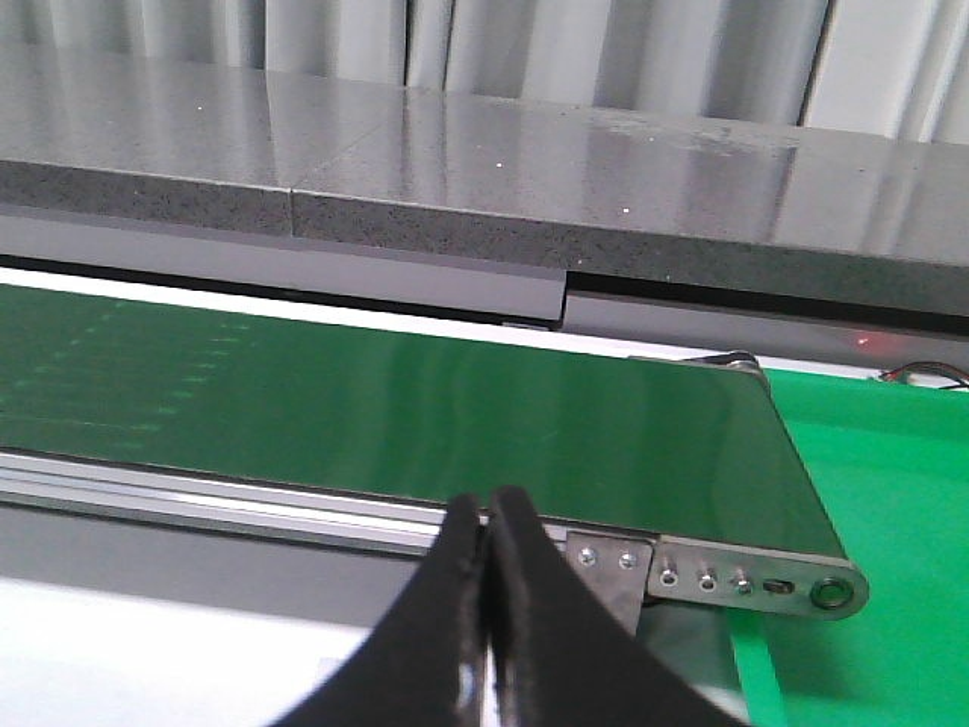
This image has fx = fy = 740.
Is the green conveyor belt at (454, 408) on the right-hand or left-hand side of the green tray at (878, 500) in this picture? Format: JSON
=> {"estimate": "left"}
After a forward step of 0.47 m, would the gripper's fingertips sit short of the green conveyor belt at (454, 408)? Format: JSON
=> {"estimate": false}
